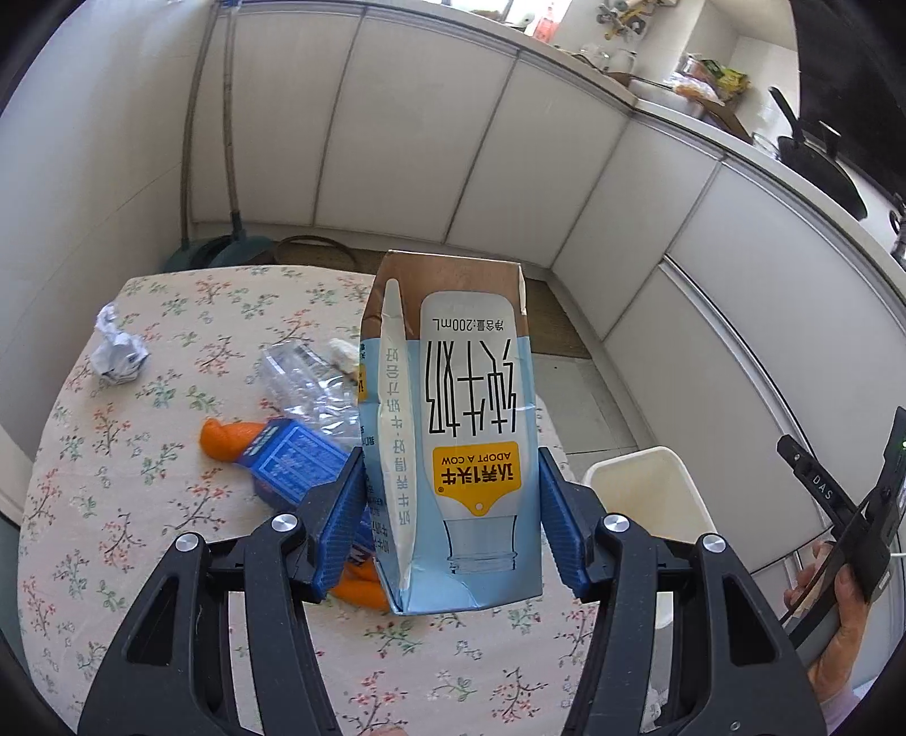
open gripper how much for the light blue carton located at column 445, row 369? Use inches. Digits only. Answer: 2.0
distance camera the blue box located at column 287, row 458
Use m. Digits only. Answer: 0.222
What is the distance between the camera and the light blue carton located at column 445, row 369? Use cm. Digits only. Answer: 10.0
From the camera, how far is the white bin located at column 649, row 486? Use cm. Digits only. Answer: 47.3
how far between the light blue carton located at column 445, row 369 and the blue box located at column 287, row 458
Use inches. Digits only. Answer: 7.0
